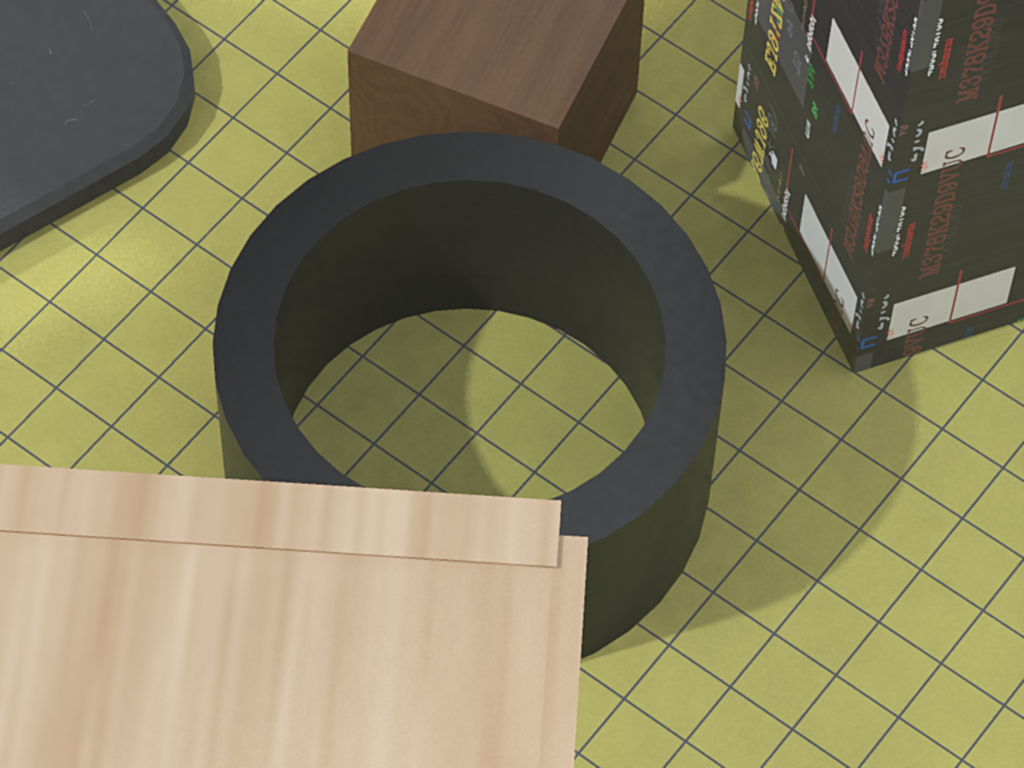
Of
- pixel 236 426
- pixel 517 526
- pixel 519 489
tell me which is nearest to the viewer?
pixel 517 526

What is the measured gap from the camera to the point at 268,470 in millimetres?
680

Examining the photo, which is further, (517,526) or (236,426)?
(236,426)

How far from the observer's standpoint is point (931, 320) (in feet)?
2.432

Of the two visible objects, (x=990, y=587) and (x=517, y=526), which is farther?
(x=990, y=587)

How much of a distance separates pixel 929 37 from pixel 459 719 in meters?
0.266

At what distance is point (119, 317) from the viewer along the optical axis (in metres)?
0.753

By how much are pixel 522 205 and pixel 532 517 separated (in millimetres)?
294

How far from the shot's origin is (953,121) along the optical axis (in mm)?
677

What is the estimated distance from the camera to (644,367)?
2.391ft

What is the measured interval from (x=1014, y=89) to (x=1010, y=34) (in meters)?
0.019

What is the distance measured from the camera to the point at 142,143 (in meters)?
0.765

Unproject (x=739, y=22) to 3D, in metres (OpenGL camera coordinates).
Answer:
(0.050, 0.080, -0.796)

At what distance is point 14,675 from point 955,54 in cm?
29.2

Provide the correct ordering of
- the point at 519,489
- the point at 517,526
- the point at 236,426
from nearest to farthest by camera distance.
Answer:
the point at 517,526
the point at 236,426
the point at 519,489

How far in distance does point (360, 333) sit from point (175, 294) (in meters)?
0.041

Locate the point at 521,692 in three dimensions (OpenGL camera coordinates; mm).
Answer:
(1, -36, -419)

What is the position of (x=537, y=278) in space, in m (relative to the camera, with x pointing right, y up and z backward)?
(0.005, 0.022, -0.741)

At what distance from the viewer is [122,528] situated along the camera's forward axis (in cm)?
42.9

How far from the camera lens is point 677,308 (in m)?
0.700

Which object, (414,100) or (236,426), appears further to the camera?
(414,100)

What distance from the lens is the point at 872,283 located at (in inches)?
28.30

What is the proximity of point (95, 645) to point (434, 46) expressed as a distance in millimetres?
329
